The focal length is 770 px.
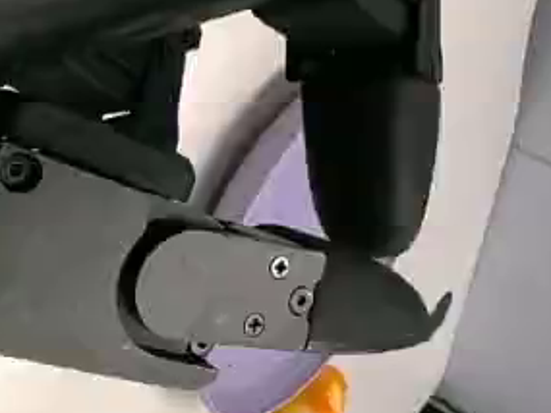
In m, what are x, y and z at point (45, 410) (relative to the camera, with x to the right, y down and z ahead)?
(-0.084, 0.075, 0.289)

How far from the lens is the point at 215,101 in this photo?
0.282 m

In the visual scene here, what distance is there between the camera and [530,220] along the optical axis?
0.663 metres

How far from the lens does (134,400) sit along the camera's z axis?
33.8 centimetres

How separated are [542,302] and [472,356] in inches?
5.35

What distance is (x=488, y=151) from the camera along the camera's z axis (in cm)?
59.9

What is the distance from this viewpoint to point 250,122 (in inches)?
12.03

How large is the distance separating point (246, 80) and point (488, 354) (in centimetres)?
59.7

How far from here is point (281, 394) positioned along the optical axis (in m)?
0.418

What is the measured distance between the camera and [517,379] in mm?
792

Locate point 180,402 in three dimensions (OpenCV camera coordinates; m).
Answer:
(-0.045, 0.094, 0.373)

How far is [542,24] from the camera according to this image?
0.551 metres

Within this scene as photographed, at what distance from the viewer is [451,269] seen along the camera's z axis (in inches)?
26.85

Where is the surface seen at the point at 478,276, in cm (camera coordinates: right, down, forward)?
(20.1, 7.0, 74.6)
